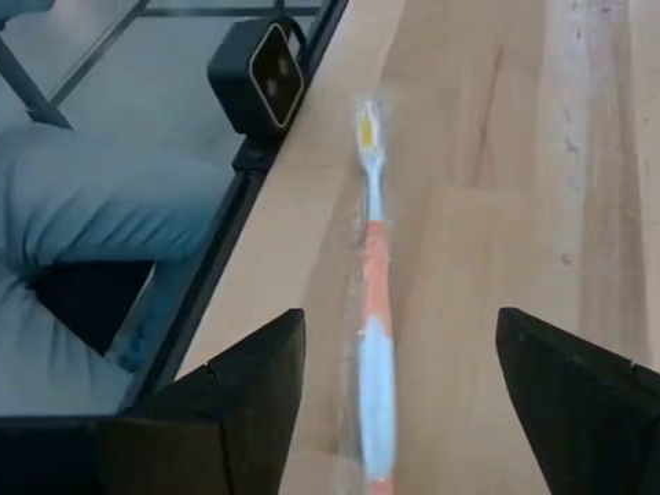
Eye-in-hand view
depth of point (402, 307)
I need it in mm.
Depth: 191 millimeters.
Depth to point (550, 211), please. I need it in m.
Close to 0.199 meters.
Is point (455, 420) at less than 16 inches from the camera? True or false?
True
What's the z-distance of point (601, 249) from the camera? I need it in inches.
It's 7.2 inches away.
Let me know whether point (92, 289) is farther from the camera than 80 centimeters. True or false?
False
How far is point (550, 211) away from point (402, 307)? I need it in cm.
Around 8.3 centimeters.
